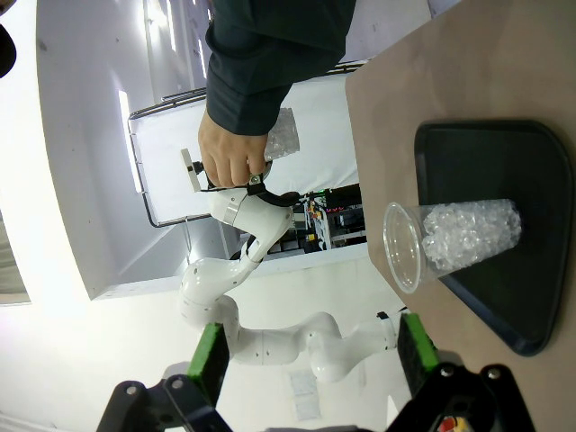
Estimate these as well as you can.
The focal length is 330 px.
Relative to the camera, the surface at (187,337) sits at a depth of 2.1 m.
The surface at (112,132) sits 2.8 m from the camera.
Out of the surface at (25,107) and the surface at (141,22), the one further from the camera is the surface at (141,22).
